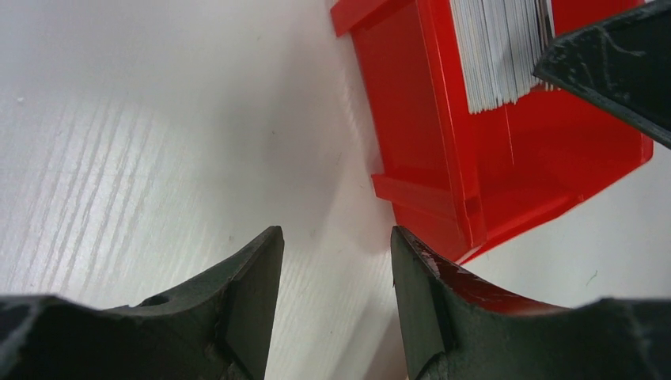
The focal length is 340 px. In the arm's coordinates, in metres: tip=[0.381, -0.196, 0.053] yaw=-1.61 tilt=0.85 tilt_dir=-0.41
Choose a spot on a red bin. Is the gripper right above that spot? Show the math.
Red bin: at (490, 170)
Going straight down, the gripper lands at: (307, 217)
Error right in the picture ≈ 0.126 m
Error up in the picture ≈ 0.023 m
Picture right, in the arm's axes = (cos(yaw), sin(yaw)) = (cos(-1.61), sin(-1.61)) = (-0.039, -0.999)
Picture up, in the arm's axes = (-sin(yaw), cos(yaw)) = (0.999, -0.039)
Move = error right * picture right + error up * picture up = 0.126 * (-0.039, -0.999) + 0.023 * (0.999, -0.039) = (0.018, -0.127) m
Goal = tip + move = (0.381, -0.196) + (0.018, -0.127) = (0.399, -0.323) m
Distance to move = sqrt(0.018^2 + (-0.127)^2) = 0.128 m
Lined up (within 0.02 m)? 0.128 >= 0.02, so no
